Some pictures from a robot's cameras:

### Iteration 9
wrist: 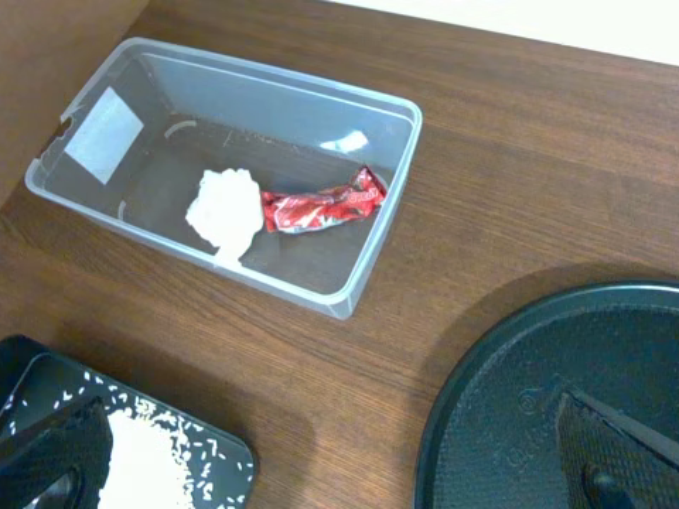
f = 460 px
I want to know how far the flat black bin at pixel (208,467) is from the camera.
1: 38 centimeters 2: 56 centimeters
1
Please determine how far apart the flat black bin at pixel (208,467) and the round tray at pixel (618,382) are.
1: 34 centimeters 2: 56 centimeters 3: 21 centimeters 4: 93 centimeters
1
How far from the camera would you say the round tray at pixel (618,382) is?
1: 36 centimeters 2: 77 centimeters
1

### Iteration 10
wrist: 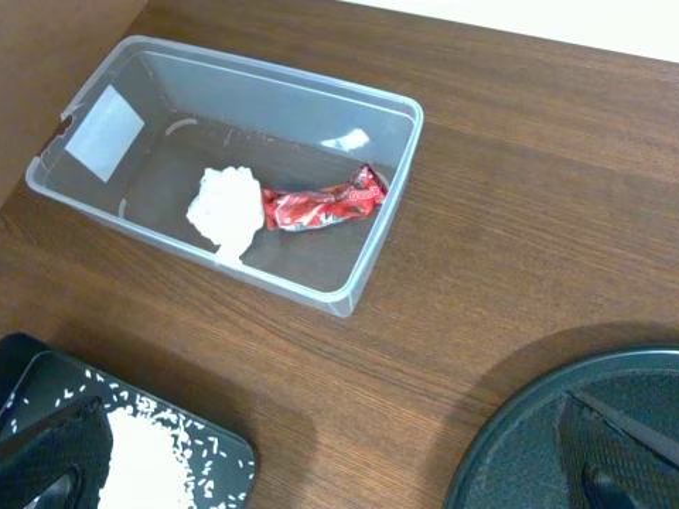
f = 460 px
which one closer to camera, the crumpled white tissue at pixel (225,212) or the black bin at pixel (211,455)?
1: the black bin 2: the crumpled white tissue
1
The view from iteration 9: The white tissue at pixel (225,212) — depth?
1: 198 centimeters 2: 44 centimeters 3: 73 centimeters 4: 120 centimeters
2
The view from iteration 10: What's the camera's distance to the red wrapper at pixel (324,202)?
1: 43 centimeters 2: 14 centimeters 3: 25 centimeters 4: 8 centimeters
1
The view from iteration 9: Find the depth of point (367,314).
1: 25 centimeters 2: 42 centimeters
2
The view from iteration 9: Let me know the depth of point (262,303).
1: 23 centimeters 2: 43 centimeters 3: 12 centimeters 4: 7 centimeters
2
